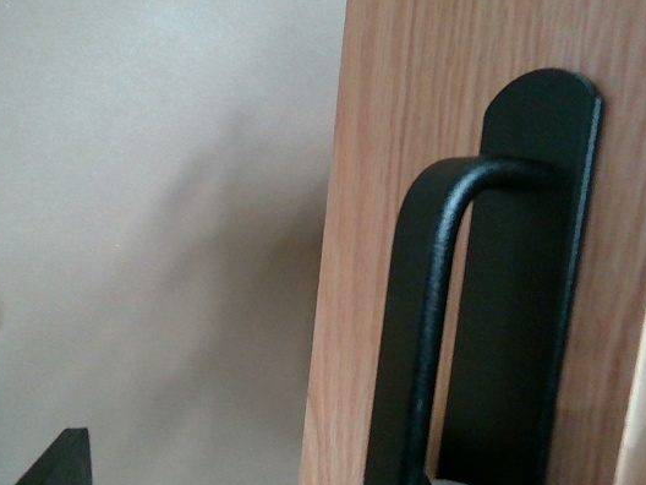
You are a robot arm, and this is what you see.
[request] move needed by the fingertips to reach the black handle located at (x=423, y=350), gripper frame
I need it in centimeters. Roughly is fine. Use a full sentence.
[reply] Expressed in the hand's own frame, the displacement to the black handle located at (x=423, y=350) is 5 cm right, 4 cm up and 6 cm back.
